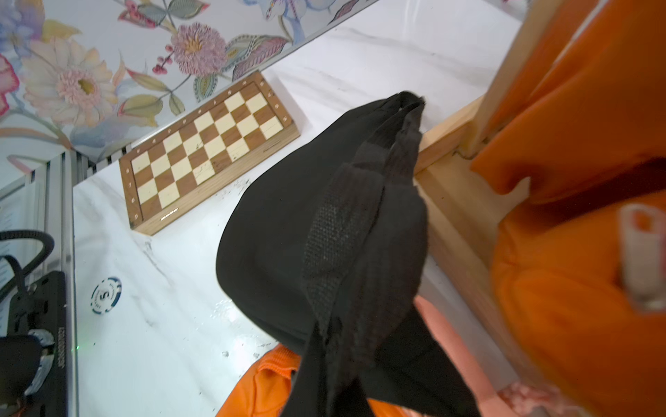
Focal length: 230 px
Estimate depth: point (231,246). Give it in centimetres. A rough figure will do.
About 26 cm.
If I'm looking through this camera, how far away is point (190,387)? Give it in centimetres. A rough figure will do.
It's roughly 24 cm from the lens.
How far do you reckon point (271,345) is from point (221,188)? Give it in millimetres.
About 189 mm.
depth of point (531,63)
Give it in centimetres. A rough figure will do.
16 cm, roughly.
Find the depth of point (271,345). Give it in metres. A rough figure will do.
Somewhere near 0.24 m.
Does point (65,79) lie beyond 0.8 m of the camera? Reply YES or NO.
NO.
